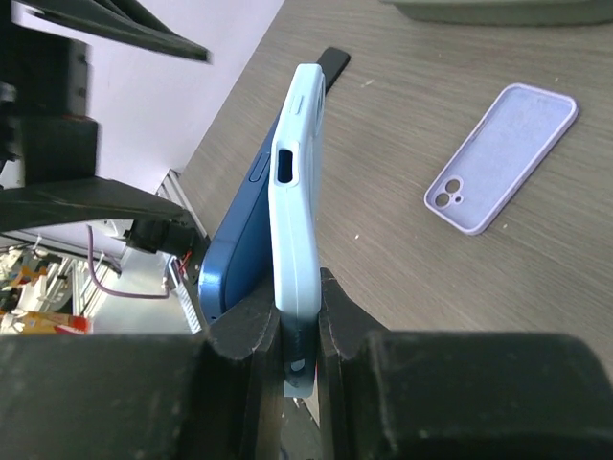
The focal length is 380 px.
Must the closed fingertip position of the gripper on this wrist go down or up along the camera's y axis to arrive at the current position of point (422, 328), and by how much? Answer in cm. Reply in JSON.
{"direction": "down", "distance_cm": 8.0}

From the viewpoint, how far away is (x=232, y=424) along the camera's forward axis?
5.4 centimetres

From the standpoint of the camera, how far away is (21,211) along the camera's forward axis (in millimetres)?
198

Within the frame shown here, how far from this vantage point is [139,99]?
85.9 centimetres

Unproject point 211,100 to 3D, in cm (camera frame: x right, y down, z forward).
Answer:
(-24.2, -32.4, 93.6)

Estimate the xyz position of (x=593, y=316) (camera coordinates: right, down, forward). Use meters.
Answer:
(0.217, 0.066, 0.283)

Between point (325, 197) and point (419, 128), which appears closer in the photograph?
point (419, 128)

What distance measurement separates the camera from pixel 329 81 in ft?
1.994

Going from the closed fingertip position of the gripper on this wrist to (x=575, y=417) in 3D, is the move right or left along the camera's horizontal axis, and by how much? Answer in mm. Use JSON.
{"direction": "right", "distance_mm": 24}

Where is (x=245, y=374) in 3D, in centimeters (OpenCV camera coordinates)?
(-0.8, 1.8, 4.8)

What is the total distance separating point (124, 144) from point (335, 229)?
0.654 meters

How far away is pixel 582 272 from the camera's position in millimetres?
296

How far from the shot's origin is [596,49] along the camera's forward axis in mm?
344

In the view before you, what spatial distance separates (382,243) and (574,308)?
0.644 feet

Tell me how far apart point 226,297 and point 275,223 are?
2.3cm

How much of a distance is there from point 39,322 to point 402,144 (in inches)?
39.13

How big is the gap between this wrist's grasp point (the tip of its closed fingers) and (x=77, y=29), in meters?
0.160

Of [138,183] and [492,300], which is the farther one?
[138,183]

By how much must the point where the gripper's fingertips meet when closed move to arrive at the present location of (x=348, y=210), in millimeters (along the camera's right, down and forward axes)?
(56, -43, 345)

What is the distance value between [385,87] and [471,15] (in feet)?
0.439

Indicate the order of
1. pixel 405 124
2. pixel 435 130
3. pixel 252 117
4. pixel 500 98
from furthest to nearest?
pixel 252 117 > pixel 405 124 > pixel 435 130 > pixel 500 98

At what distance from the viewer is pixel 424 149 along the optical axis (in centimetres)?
44.1

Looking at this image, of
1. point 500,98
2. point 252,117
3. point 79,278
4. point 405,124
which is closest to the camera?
point 500,98

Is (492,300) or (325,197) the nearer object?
(492,300)

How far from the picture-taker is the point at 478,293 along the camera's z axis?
34.6 centimetres

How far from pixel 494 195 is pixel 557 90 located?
117 millimetres

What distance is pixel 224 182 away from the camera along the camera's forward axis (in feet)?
2.480
